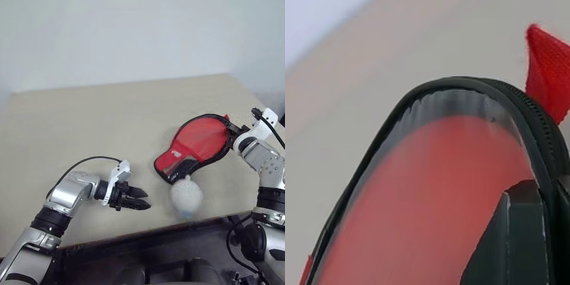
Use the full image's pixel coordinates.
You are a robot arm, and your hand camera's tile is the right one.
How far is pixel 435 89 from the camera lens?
159 mm

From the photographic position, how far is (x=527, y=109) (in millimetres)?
105

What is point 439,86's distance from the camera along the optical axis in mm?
157

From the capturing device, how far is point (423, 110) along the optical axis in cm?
16.6

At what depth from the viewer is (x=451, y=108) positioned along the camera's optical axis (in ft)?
0.477

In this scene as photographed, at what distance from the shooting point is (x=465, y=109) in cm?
13.8

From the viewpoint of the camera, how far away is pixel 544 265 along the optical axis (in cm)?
6.4

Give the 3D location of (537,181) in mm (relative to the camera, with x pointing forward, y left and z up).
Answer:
(86, -22, -8)

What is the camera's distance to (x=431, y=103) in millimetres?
161

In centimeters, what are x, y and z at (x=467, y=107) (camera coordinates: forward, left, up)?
(13.7, -1.3, 1.1)

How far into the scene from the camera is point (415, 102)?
176 mm

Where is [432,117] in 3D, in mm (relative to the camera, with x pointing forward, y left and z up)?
(157, -2, 9)
